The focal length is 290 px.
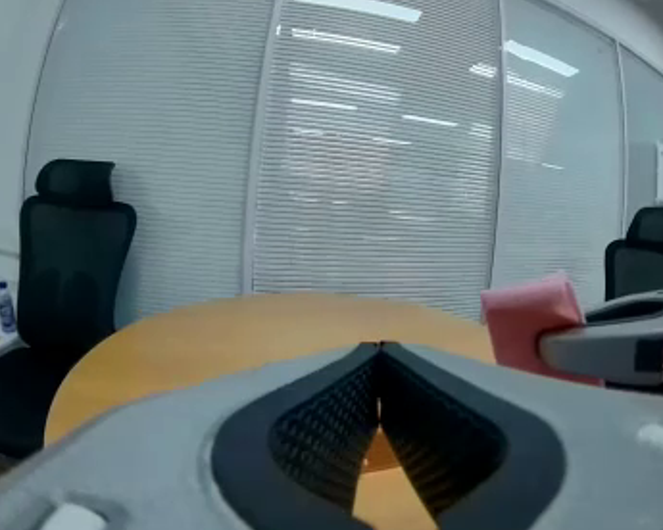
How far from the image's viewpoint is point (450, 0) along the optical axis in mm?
995

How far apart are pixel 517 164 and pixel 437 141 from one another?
1.575 ft

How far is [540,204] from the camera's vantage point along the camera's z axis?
4.188 feet

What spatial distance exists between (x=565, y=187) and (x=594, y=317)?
164.5cm

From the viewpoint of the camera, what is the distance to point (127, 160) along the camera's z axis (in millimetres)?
1085

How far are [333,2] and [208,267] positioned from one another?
129.1 centimetres

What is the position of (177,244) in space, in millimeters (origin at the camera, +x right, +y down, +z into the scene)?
(-643, -65, 1186)

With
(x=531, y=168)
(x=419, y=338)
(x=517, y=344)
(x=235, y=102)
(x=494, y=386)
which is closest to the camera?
(x=494, y=386)

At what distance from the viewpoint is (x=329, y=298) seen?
1.088 meters

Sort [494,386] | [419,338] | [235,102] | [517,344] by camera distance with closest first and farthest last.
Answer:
1. [494,386]
2. [517,344]
3. [419,338]
4. [235,102]

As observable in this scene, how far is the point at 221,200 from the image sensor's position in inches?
45.58

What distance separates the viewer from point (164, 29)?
0.958 meters

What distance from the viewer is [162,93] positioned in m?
1.031

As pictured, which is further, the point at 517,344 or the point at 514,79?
the point at 514,79

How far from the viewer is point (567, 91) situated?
3.766 feet

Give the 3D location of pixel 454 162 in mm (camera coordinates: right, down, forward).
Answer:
(560, -463, 1189)

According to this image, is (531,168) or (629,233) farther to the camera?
(531,168)

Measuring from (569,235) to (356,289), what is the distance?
128.5 cm

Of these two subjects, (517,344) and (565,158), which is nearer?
(517,344)

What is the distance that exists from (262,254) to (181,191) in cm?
42.3

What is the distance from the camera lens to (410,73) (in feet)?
3.538

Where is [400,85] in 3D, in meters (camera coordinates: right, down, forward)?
(0.287, -0.787, 1.089)

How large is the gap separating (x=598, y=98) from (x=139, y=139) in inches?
101.91
